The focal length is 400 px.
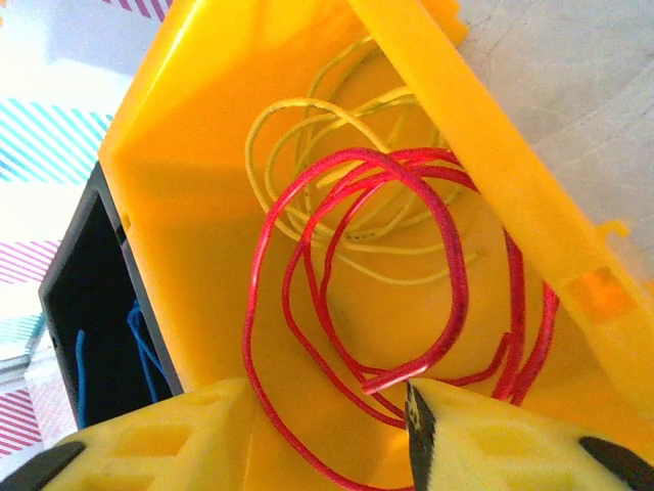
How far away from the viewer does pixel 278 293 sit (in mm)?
166

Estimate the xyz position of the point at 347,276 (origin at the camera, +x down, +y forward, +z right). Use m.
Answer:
(0.013, 0.174, 0.011)

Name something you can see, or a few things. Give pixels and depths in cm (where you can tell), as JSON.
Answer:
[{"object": "yellow wire", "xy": [307, 113]}, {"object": "yellow bin", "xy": [184, 225], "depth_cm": 15.3}]

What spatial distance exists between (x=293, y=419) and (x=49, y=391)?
510 mm

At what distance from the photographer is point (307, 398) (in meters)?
0.15

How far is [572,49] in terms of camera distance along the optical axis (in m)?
0.12

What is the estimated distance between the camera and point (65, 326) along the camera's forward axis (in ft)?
0.72

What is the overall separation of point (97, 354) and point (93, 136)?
19.3 centimetres

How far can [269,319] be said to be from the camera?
0.16 metres

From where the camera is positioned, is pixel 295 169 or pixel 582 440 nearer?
pixel 582 440

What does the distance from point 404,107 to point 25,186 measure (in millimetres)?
338

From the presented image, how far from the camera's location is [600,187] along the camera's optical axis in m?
0.12

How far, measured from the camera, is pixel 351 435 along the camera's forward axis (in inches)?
6.03

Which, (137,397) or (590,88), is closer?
(590,88)

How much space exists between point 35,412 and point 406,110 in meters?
0.66

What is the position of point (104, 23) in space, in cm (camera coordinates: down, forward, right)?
(-14.3, 25.4, -13.9)

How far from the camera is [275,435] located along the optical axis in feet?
0.44

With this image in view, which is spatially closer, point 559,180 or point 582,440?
point 582,440
